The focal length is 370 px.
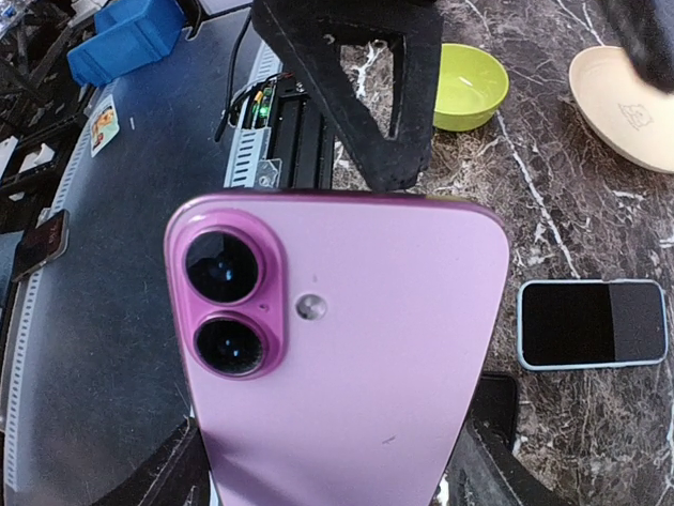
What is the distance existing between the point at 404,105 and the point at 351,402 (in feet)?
0.282

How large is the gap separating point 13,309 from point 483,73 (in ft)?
2.495

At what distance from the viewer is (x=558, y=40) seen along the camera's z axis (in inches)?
15.29

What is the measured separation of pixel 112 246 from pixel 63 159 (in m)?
0.296

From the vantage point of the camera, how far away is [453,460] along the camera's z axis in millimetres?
94

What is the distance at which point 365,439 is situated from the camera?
8.5 centimetres

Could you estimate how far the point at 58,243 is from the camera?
0.438 m

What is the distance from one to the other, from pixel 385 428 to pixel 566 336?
25.0 centimetres

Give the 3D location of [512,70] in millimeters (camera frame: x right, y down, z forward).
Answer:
(220, -227, 383)

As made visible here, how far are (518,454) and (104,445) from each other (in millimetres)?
420

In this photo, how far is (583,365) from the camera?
24.5 cm

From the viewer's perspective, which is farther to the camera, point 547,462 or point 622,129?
point 622,129

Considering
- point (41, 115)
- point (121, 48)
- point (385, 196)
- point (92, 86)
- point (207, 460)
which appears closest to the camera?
point (385, 196)

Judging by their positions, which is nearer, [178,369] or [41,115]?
[178,369]

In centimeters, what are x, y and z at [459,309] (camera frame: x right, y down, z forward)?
(2.6, 1.2, 7.4)

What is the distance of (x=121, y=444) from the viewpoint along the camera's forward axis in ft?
1.029

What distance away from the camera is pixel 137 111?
20.44 inches

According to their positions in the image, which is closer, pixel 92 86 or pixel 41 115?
pixel 92 86

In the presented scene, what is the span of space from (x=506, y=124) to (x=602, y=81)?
0.163 meters

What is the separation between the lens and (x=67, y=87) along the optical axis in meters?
2.304

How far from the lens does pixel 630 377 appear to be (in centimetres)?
23.7

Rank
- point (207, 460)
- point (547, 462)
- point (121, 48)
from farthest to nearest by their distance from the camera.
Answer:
point (121, 48) > point (547, 462) > point (207, 460)

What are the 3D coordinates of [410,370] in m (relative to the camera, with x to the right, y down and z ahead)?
(0.016, 0.026, 0.078)
